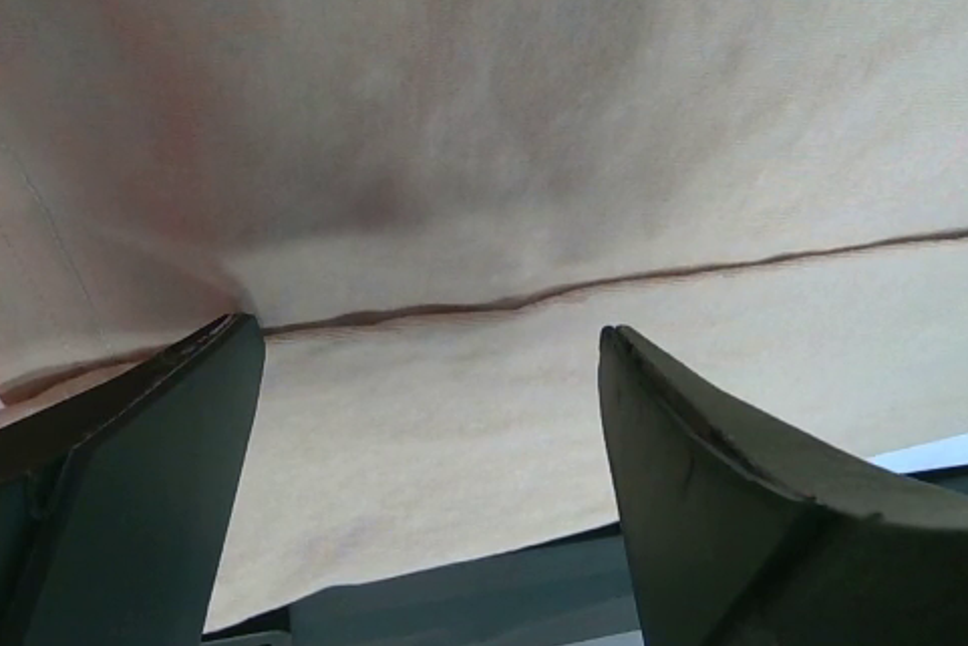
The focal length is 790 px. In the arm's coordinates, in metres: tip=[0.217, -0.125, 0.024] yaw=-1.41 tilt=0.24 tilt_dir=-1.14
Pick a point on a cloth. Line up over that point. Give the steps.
Cloth: at (310, 43)
Spot straight below the gripper: (413, 287)
Offset right in the image ≈ -0.013 m
Offset up in the image ≈ 0.059 m
Image right, in the arm's axes = (cos(yaw), sin(yaw)) = (cos(-1.41), sin(-1.41)) = (0.160, -0.987)
Image up, in the arm's axes = (-sin(yaw), cos(yaw)) = (0.987, 0.160)
Move = offset right × image right + offset up × image up = -0.013 × (0.160, -0.987) + 0.059 × (0.987, 0.160) = (0.056, 0.022) m
Goal = tip + move = (0.217, -0.125) + (0.056, 0.022) = (0.273, -0.103) m
Length of the move = √(0.056² + 0.022²) = 0.060 m
Lined up before the move (within 0.02 m)? 0.060 ≥ 0.02, so no
